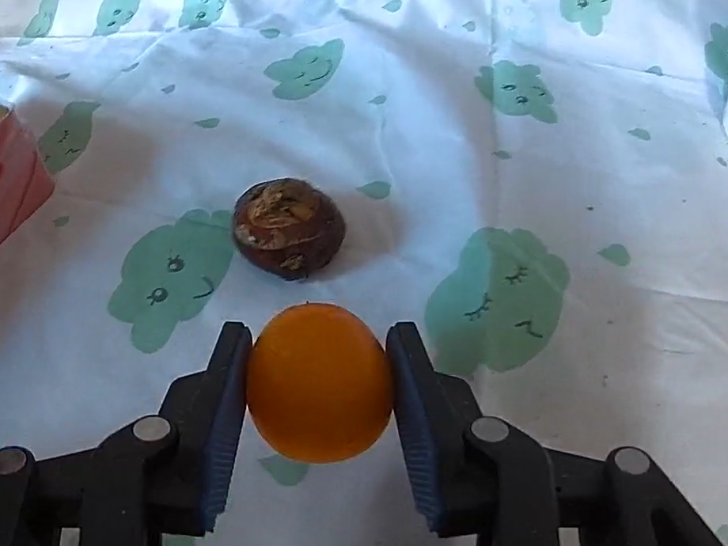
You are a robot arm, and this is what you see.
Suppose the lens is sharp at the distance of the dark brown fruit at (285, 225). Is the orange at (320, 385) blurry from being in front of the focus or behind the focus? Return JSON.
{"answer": "in front of the focus"}
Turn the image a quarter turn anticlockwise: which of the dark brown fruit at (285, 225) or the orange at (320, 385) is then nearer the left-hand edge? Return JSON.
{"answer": "the dark brown fruit"}
